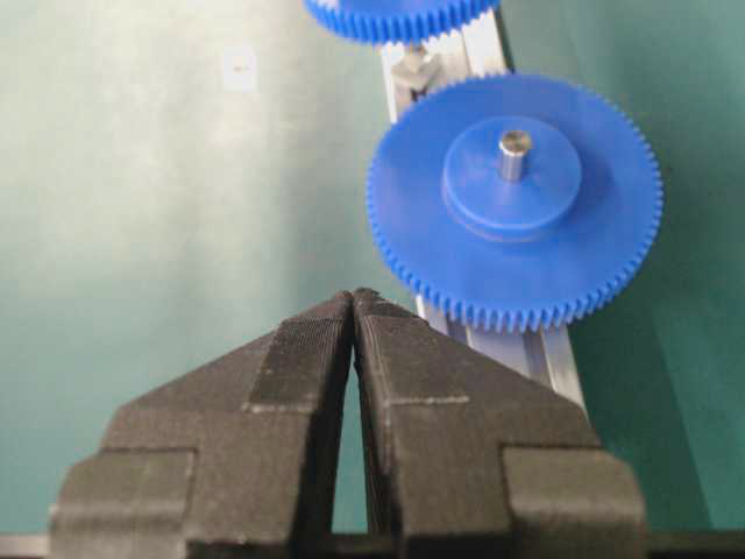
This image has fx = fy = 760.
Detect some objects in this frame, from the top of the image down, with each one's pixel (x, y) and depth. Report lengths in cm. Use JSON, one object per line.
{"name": "metal rail", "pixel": [480, 49], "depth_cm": 38.5}
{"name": "blue plastic gear", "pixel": [551, 248], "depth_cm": 29.8}

